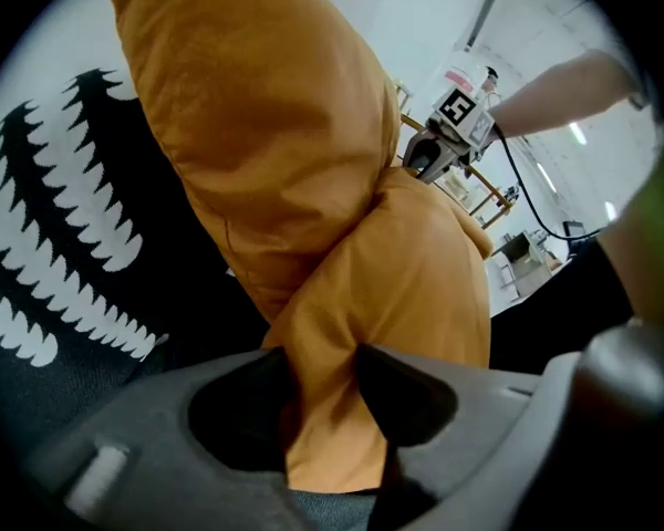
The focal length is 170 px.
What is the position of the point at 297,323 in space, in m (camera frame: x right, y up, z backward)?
(-0.020, -0.035, -0.094)

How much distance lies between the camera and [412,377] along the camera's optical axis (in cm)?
5.0

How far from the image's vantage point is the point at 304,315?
0.097 meters

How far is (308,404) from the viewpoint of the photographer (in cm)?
7.7

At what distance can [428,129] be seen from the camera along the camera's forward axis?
24.6 centimetres

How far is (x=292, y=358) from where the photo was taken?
0.280ft

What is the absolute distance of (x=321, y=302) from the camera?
10.0 cm

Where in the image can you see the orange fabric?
(413, 285)

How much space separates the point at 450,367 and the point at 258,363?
7.7cm

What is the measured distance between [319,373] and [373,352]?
33 millimetres

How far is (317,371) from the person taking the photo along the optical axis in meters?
0.083

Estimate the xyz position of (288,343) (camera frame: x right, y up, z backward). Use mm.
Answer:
(-25, -46, -90)

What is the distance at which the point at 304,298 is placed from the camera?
10.1 cm
